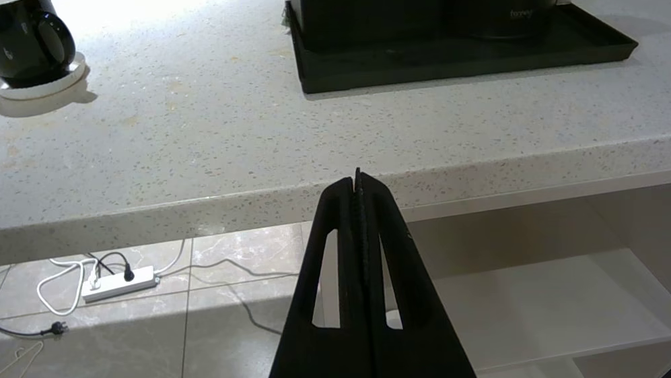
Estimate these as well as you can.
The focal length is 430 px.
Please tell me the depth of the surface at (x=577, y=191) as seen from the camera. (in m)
0.385 m.

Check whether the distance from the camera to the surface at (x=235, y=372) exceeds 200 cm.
No.

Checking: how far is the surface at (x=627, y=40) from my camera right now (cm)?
46.5 cm.

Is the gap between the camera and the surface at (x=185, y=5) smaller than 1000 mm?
Yes.

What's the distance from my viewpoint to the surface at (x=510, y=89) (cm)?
43.4 cm.

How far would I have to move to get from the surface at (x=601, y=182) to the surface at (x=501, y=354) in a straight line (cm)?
35.6 cm.

